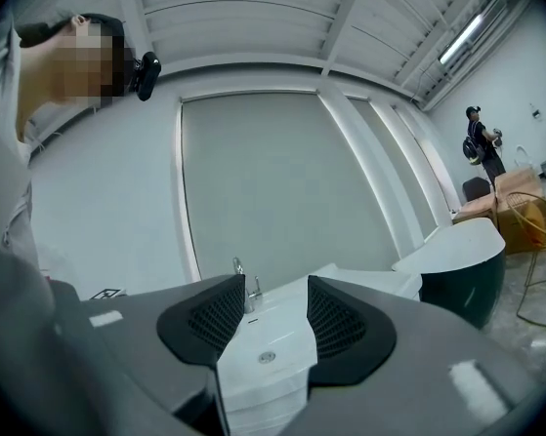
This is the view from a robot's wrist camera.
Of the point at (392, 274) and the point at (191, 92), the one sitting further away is the point at (191, 92).
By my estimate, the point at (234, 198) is 97.1 centimetres from the camera.
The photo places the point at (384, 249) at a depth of 111.9 centimetres.
